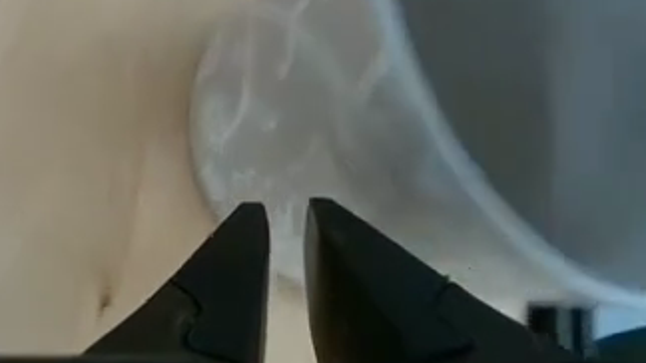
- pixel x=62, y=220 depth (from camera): 150 millimeters.
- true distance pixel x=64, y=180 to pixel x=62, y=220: 10 millimeters.
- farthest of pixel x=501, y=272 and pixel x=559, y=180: Pixel x=559, y=180.
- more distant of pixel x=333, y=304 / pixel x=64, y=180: Pixel x=64, y=180.
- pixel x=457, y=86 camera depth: 194 millimeters.
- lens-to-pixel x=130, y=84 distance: 167 millimeters.
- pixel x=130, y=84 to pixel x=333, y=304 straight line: 108 millimeters.
